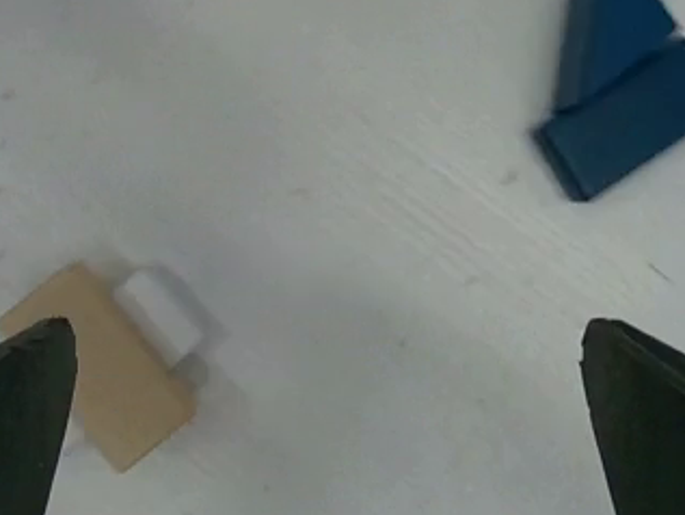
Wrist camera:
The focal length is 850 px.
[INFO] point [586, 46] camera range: 264 millimetres
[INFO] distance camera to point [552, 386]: 292 millimetres
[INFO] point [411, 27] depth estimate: 279 millimetres
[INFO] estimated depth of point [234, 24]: 273 millimetres
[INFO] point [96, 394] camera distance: 259 millimetres
